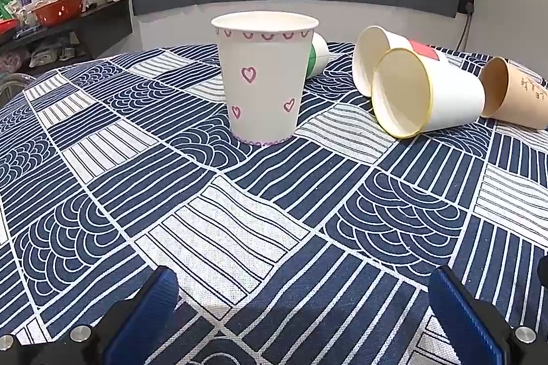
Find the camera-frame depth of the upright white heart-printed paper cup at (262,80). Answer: 19.3 centimetres
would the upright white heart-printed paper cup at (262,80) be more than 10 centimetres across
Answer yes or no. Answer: no
